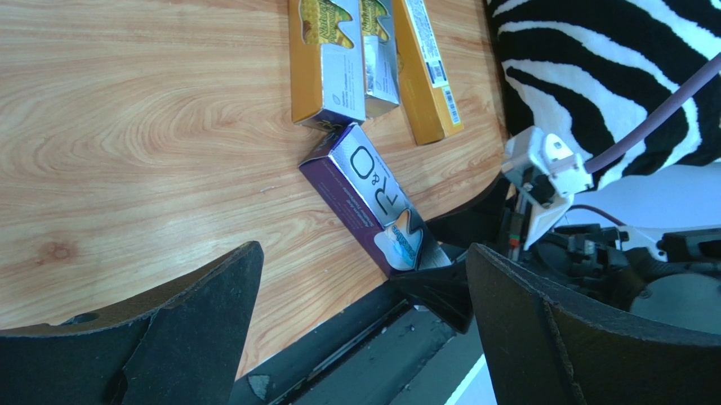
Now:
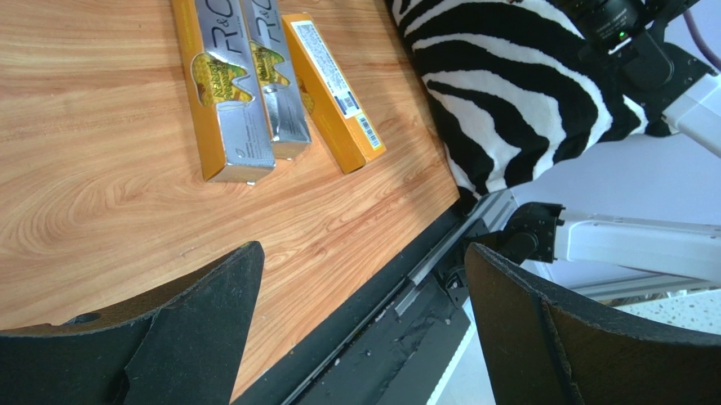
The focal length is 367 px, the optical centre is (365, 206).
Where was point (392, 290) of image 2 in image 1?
hidden
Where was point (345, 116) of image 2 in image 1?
[432, 84]
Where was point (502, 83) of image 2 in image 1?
[590, 82]
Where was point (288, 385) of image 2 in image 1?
[336, 342]
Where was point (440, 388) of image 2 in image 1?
[469, 378]
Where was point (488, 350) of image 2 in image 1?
on the gripper
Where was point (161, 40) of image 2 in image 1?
out of view
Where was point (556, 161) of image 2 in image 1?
[625, 174]
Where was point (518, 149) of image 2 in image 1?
[590, 155]
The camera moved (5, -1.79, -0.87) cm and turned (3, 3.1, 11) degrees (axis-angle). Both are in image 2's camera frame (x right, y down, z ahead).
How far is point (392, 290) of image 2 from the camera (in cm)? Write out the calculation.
Same point in image 1: hidden, so can't triangulate
Depth by eye ≈ 44.7 cm
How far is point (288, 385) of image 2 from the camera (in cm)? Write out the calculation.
Same point in image 1: (336, 342)
Lens distortion: small
Corrected for the turn = (336, 342) rotated by (-3, -3.1, -11) degrees = (344, 370)
Shift in x = 344 - 288 = 56 px
Pixels from centre = 344 - 365 = -21 px
Depth = (focal length × move right - pixels from centre × move ahead) / shift = (367 × 5 - (-21) × (-0.87)) / 56 = (1835 - 18.27) / 56 = 1816.73 / 56 = 32.4 cm
